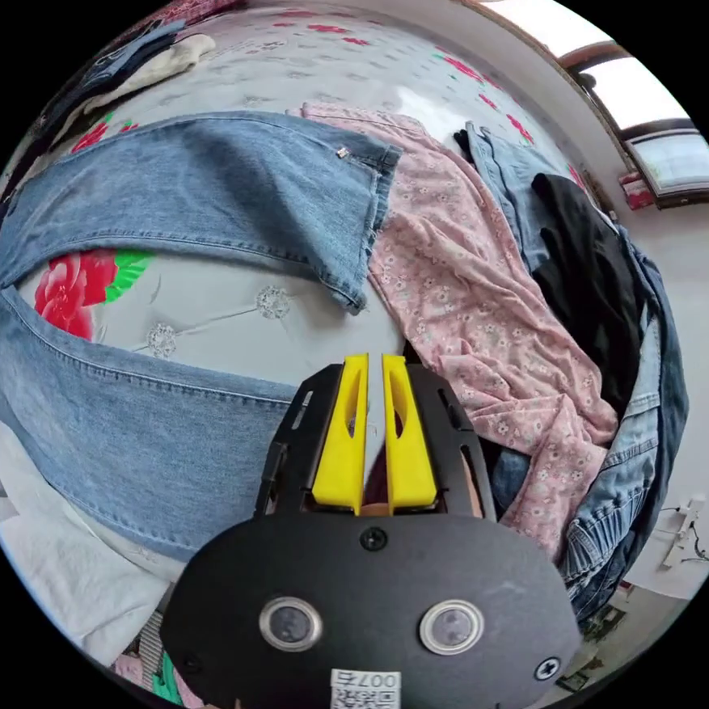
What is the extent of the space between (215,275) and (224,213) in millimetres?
71

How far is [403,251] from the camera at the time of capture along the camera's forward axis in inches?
9.58

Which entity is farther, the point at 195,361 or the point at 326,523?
the point at 195,361

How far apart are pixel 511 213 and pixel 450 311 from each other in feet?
0.76

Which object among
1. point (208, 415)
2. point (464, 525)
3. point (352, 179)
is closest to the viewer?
point (464, 525)

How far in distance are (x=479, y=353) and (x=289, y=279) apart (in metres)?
0.22

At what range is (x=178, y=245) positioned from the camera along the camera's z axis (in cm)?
18.1

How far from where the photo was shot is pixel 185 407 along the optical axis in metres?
0.17

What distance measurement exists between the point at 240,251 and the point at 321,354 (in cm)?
13.7

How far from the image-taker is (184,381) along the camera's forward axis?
0.18 metres

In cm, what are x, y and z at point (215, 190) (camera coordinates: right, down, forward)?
(-15.5, -18.2, 18.6)

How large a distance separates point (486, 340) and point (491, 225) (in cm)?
16.6

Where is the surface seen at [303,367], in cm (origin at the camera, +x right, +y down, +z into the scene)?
(-5.0, 1.3, 22.1)

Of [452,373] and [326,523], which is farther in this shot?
[452,373]

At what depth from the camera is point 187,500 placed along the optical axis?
0.556 feet

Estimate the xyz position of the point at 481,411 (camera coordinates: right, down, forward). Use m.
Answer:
(0.134, 0.060, 0.213)

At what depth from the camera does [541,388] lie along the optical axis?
0.658 ft

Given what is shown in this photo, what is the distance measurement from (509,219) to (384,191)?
0.21m

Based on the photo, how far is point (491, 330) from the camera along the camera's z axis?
0.805 ft

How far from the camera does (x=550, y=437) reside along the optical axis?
160mm

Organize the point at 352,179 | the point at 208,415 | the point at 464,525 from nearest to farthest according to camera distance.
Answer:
the point at 464,525 → the point at 208,415 → the point at 352,179

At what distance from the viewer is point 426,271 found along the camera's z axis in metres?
0.24
